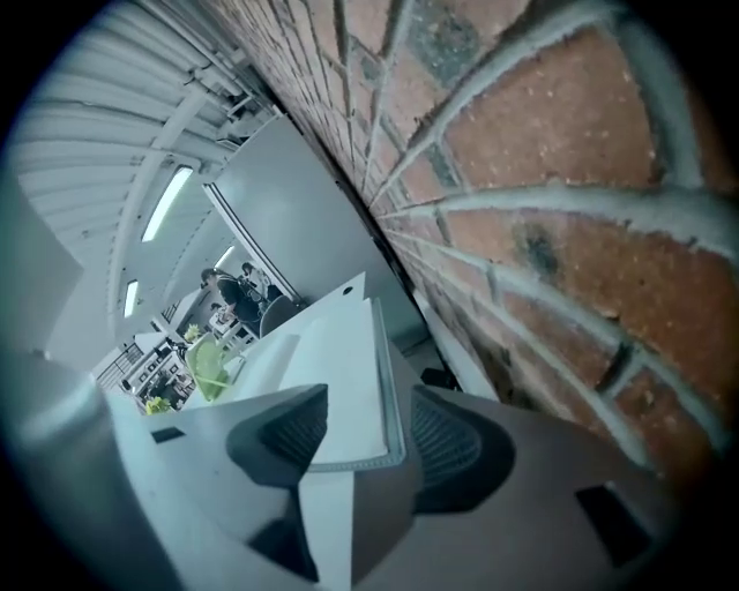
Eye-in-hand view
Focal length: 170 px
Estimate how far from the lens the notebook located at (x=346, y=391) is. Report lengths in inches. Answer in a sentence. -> I'd say 5.6 in.
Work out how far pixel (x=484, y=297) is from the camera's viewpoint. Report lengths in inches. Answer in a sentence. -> The camera is 7.2 in from pixel (x=484, y=297).
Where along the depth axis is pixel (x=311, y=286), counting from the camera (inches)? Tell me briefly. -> Maybe 35.6 in.
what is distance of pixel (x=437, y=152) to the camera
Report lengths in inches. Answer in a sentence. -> I'd estimate 4.2 in.
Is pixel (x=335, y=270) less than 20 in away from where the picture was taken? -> No.
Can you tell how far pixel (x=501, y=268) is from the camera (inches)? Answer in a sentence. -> I'd estimate 4.8 in.
